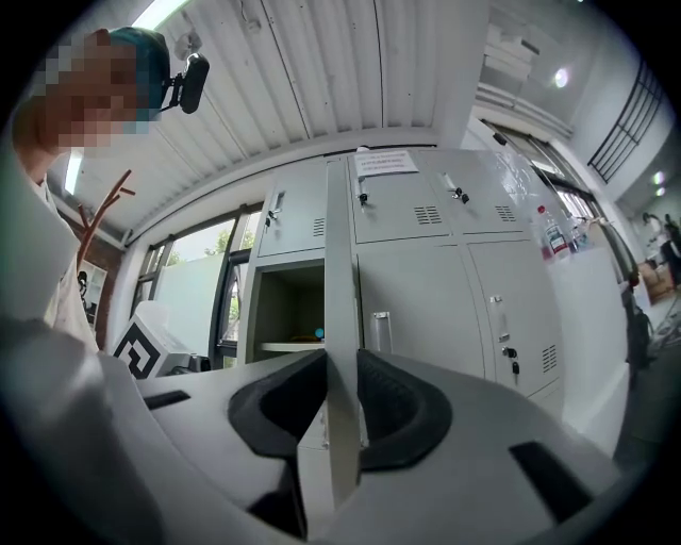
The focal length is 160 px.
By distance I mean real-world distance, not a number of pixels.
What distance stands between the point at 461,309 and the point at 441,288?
0.064 meters

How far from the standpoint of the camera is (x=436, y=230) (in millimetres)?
382

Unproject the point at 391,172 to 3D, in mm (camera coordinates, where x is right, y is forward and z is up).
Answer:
(165, 487, 333)

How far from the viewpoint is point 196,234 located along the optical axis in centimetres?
181.2

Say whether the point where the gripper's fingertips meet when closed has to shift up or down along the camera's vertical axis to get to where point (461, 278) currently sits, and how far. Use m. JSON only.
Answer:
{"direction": "up", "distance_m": 0.035}

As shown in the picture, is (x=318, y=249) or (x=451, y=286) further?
(x=318, y=249)

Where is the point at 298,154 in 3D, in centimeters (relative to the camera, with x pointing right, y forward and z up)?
(-41.8, 130.4, 109.9)

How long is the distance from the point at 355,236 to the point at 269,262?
24.9 centimetres

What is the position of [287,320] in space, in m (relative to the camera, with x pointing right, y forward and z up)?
(-0.225, 0.625, -0.207)

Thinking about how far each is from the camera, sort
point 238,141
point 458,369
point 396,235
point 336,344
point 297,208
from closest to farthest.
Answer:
1. point 336,344
2. point 458,369
3. point 396,235
4. point 297,208
5. point 238,141

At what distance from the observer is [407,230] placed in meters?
0.396

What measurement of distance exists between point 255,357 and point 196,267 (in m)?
1.939

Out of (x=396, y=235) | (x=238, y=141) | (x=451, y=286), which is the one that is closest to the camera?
(x=451, y=286)

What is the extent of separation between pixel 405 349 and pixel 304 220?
428mm

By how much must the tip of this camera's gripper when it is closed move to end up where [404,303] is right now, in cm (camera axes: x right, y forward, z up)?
(14.1, 22.1, -1.9)

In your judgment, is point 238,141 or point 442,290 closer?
point 442,290

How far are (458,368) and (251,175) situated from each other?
205.7 centimetres

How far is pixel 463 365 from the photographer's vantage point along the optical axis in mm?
256

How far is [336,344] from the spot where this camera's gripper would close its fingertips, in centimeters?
0.5

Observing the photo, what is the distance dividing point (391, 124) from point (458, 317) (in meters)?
1.800

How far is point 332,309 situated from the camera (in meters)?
0.110

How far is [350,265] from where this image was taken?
116 mm

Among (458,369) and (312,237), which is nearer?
(458,369)

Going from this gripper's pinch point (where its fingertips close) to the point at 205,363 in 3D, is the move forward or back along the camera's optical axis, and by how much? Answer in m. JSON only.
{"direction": "forward", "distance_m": 0.034}

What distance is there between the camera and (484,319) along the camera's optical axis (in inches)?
11.02

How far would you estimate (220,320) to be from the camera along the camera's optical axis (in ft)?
3.864

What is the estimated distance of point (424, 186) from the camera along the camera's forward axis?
0.446m
